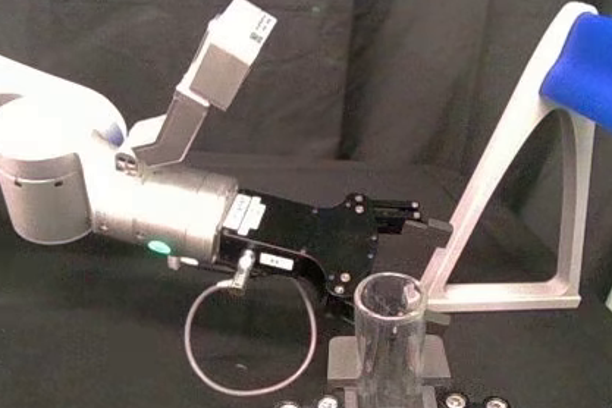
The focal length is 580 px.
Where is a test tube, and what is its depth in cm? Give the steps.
Position in the image: (388, 297)
Endpoints: (359, 373), (419, 372)
Size in the image = √((419 − 359)² + (373 − 372)²) = 60 px
Physical size ≈ 1.4 cm
Distance from the camera = focal length × physical size / size in the image = 580 × 1.4 / 60 = 13.5 cm
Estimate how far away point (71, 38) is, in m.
0.760
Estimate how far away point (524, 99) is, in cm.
46.4
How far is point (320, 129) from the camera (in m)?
0.854
